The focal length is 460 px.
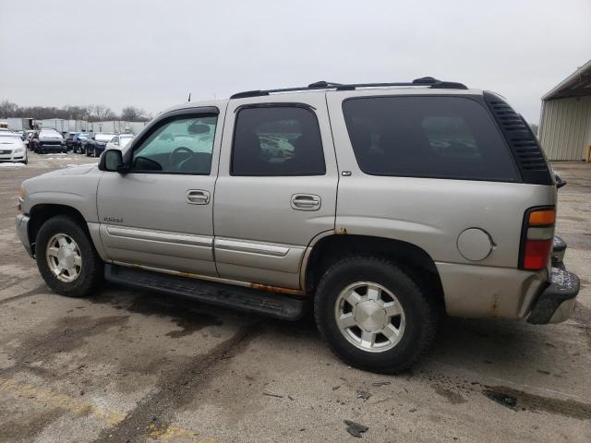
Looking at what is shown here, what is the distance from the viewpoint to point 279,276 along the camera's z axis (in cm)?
329

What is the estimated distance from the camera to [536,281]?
2.63 metres

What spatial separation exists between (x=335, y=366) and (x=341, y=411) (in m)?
0.53

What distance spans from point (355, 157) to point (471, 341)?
5.78 feet

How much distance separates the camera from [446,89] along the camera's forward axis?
9.41 feet

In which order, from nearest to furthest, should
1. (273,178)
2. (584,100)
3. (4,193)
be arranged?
(273,178) < (4,193) < (584,100)

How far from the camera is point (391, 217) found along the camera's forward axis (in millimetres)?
2824

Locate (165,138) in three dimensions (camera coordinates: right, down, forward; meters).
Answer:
(-1.10, -0.70, 3.85)

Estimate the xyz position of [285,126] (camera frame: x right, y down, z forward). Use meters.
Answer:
(-0.07, -0.69, 3.31)

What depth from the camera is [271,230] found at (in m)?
3.20

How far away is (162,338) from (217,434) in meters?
1.33

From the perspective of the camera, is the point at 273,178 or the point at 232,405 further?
the point at 273,178

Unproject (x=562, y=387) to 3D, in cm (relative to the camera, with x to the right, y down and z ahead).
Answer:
(170, 105, 289)

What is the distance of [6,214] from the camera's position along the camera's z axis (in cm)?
916

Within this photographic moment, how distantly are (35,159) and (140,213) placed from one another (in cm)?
2693

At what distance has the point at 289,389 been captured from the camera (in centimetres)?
288

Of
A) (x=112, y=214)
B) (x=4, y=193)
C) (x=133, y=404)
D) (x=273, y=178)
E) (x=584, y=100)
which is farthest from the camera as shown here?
(x=584, y=100)

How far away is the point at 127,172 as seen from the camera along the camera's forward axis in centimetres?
387

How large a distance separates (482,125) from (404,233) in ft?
2.59

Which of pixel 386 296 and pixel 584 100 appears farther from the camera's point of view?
pixel 584 100

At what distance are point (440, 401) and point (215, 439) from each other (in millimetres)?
1344

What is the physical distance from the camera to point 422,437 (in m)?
2.42

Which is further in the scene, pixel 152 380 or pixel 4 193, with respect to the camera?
pixel 4 193
